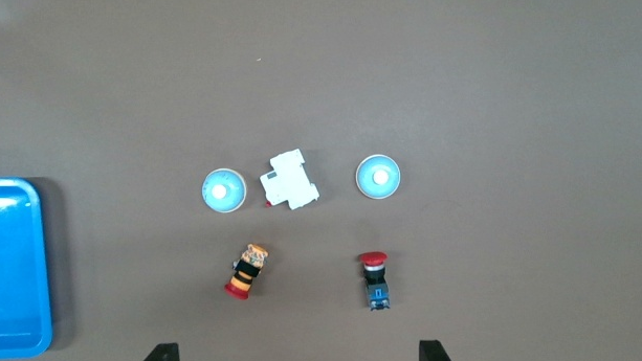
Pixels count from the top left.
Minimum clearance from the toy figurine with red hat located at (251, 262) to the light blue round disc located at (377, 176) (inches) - 6.3 inches
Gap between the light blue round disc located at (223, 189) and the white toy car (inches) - 0.9 inches
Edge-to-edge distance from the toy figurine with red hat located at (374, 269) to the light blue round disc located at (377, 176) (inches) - 3.0 inches
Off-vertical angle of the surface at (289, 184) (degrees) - 89 degrees
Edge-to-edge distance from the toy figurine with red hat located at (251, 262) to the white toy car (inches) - 2.5 inches
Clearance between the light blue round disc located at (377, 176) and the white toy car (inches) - 2.4 inches
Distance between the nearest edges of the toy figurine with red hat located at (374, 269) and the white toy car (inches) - 4.2 inches
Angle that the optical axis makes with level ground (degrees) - 88 degrees
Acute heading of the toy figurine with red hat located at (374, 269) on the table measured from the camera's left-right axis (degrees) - 85 degrees
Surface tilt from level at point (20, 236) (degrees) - 1 degree
